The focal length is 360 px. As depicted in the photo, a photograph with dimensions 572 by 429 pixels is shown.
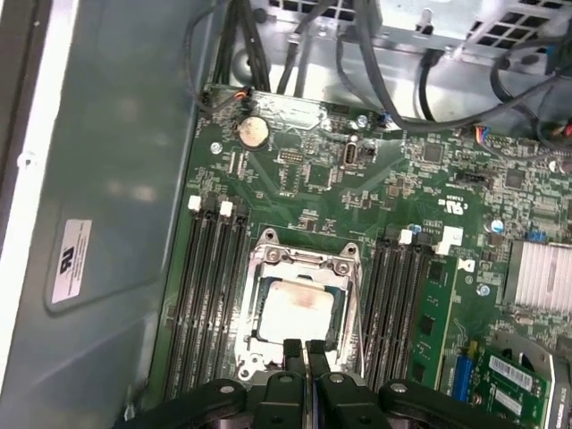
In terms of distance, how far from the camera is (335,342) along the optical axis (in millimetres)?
234

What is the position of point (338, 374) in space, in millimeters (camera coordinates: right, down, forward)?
(18, 51, 115)

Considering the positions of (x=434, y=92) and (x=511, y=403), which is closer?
(x=511, y=403)

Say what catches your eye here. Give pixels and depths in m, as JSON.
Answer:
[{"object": "cpu cover", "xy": [304, 264], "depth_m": 0.233}]

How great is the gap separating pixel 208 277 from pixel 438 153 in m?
0.177

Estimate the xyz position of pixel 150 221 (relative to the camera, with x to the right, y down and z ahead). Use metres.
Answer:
(-0.075, 0.002, 0.198)

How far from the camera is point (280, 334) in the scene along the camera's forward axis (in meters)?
0.228

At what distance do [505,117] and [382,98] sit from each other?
0.369 feet

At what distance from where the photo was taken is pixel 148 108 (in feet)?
0.558

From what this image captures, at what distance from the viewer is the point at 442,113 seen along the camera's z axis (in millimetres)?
254

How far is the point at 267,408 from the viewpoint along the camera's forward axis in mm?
93

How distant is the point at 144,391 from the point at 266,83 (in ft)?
0.746

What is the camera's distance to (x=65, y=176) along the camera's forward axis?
0.381 feet

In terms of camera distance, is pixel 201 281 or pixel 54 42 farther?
pixel 201 281

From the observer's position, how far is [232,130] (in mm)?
240

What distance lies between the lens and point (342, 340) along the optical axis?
23.5 cm

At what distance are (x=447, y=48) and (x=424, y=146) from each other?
8.0cm

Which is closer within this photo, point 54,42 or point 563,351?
point 54,42
